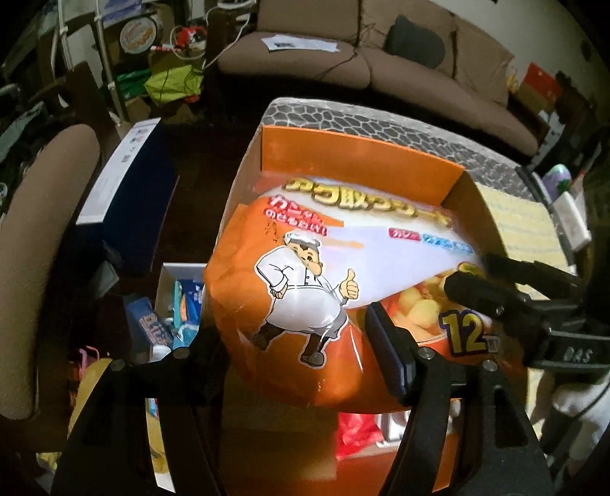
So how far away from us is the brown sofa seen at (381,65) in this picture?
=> About 73.5 centimetres.
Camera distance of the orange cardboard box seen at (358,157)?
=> About 22.1 centimetres.
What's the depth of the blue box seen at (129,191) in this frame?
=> About 46.5 centimetres.
